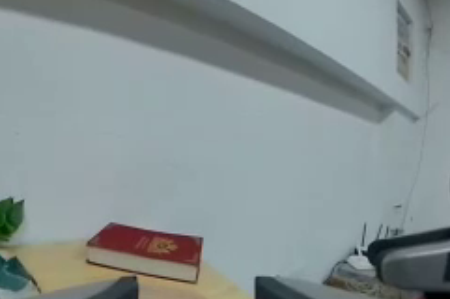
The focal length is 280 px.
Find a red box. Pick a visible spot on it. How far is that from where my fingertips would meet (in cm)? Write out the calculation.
Where the fingertips would meet: pixel (221, 269), depth ≈ 11.0 cm
Red box: pixel (150, 251), depth ≈ 66.0 cm
Ahead = object depth - fingertip depth = 66.0 - 11.0 = 55.0 cm
Right of the fingertips ≈ -13.6 cm
Down from the fingertips ≈ 22.2 cm
Distance = √(ahead² + right² + down²) = √(55.0² + (-13.6)² + 22.2²) = 60.9 cm
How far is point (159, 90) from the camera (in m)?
0.862
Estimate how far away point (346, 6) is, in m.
1.237
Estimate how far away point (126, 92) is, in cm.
79.8
